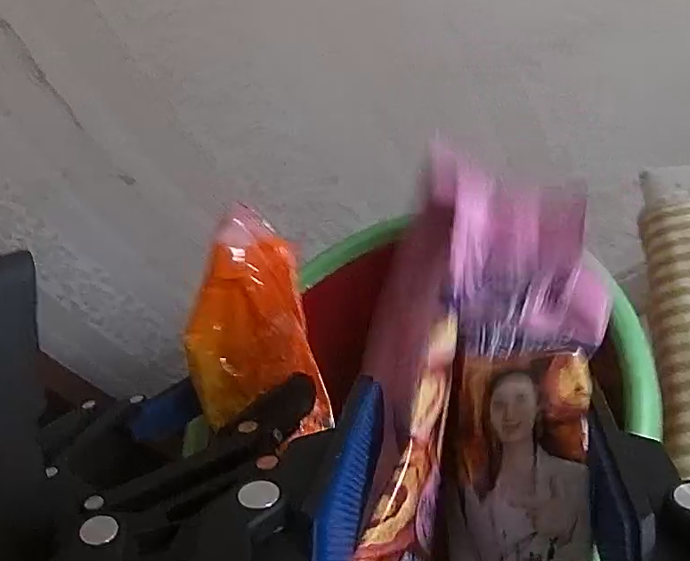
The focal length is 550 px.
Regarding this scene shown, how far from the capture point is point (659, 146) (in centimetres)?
48.8

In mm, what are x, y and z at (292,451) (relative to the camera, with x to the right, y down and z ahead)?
(-10, 31, 96)

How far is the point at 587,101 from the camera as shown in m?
0.445

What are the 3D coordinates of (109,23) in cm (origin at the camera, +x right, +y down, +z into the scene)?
(-18.7, -18.3, 35.2)

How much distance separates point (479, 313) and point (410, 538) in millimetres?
51

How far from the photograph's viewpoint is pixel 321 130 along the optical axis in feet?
1.461

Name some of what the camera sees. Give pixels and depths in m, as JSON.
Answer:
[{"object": "bin", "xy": [638, 362], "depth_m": 0.196}, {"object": "pink snack bag", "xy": [518, 505], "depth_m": 0.097}]

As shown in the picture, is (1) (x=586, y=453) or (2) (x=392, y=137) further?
(2) (x=392, y=137)

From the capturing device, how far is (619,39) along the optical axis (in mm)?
397

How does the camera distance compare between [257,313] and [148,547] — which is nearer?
[148,547]

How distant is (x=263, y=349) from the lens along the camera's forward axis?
0.726 ft

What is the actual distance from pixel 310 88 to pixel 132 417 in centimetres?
29.3

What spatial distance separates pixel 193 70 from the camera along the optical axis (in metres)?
0.392

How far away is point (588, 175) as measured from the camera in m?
0.509

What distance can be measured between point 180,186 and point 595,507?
1.467 ft

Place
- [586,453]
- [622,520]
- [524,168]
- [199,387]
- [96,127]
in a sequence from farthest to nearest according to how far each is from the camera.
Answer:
[524,168] > [96,127] > [199,387] > [586,453] > [622,520]

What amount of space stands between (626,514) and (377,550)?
0.170ft

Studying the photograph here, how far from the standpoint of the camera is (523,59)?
410mm
